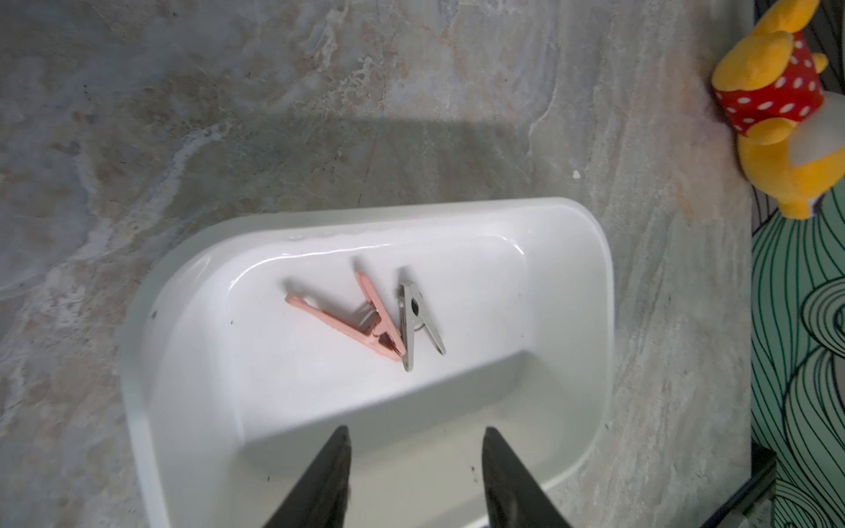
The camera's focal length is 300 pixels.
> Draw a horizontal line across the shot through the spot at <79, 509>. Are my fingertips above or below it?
The fingertips appear above the spot at <79, 509> in the shot.
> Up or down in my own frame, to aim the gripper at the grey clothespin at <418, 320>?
It's down in the gripper's frame.
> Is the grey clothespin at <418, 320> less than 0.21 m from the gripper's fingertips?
yes
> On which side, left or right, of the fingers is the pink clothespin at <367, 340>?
Confirmed: left.
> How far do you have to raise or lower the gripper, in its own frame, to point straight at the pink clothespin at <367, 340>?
You'd move 3 cm down.
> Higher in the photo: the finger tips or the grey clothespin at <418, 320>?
In the photo, the grey clothespin at <418, 320> appears higher than the finger tips.
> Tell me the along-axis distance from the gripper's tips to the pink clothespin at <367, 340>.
Something like 8 cm.
